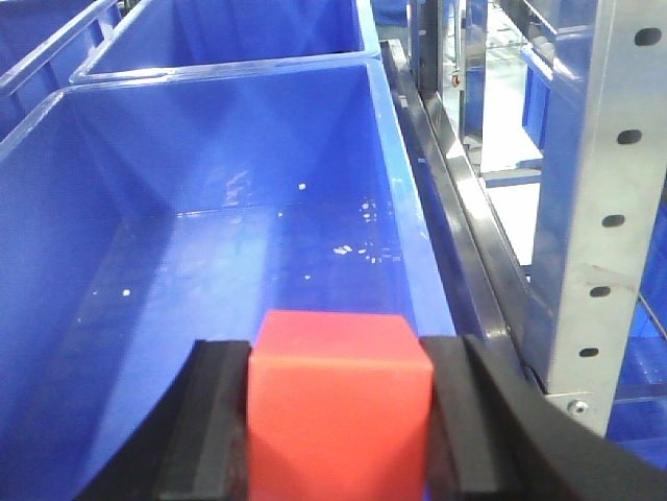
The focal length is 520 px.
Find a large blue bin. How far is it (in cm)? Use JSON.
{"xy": [165, 36], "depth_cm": 83.8}
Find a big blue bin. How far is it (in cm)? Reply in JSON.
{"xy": [43, 28], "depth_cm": 96.8}
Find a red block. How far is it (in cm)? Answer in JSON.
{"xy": [341, 381], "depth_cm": 9.5}
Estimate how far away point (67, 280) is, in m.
0.508
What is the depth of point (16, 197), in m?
0.447
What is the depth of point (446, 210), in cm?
56.8
